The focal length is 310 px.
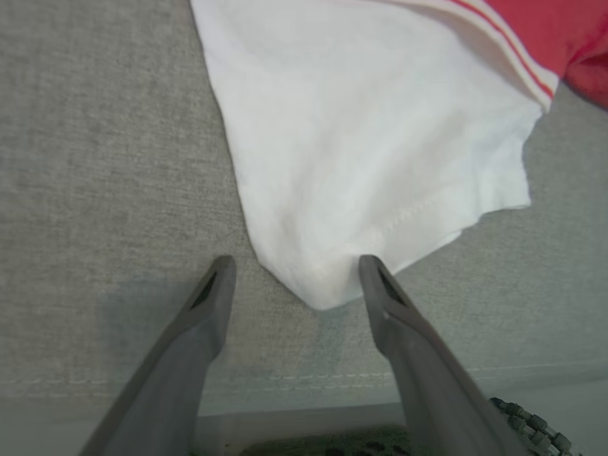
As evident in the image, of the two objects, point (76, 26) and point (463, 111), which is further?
point (463, 111)

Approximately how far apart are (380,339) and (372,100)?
0.262ft

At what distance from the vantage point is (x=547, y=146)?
15.9 cm

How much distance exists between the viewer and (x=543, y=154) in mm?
157

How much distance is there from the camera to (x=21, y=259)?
0.258 ft

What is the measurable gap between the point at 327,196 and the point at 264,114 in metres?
0.033

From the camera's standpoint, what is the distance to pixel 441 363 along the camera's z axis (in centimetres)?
6.3

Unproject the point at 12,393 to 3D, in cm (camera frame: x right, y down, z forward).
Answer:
(-8.0, 4.5, 7.8)

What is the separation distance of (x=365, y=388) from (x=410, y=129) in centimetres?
10.3

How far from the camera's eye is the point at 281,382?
110 millimetres

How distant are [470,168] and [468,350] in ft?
0.266

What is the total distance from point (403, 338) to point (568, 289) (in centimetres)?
14.5

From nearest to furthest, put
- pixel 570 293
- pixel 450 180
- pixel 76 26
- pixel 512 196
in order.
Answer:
1. pixel 76 26
2. pixel 450 180
3. pixel 512 196
4. pixel 570 293

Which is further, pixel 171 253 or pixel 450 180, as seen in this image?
pixel 450 180

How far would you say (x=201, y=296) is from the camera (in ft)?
0.280

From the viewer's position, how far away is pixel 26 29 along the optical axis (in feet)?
0.268

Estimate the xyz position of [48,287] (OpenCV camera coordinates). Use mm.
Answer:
(-69, 16, 81)

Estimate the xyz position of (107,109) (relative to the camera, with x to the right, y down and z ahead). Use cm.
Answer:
(-5.6, -3.4, 8.8)

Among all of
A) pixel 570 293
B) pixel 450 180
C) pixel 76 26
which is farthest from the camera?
pixel 570 293

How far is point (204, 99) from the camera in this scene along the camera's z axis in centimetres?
9.7

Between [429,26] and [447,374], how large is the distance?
118 mm

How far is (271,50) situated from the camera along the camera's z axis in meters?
0.102

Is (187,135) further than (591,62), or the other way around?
(591,62)
